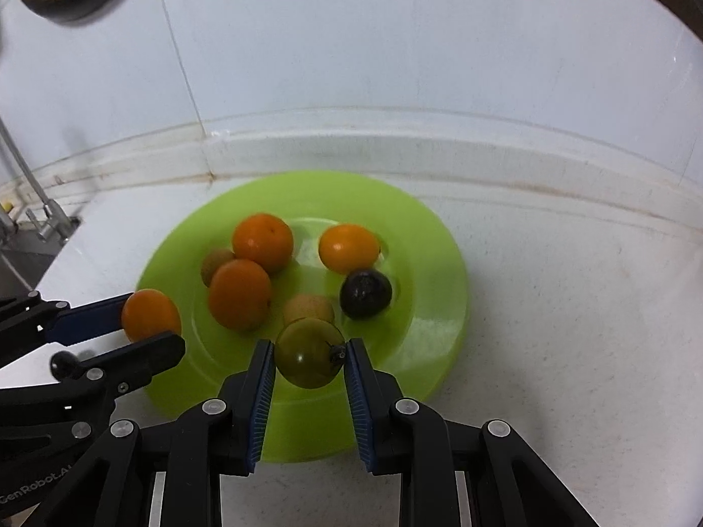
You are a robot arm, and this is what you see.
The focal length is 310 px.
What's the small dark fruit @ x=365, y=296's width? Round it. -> Approximately 3 cm.
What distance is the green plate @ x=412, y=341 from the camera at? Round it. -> The camera is 15 cm from the green plate @ x=412, y=341.
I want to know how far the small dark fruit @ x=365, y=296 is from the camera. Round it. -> That's 16 cm.
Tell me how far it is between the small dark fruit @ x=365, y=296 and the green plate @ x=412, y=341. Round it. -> Roughly 4 cm in a straight line.
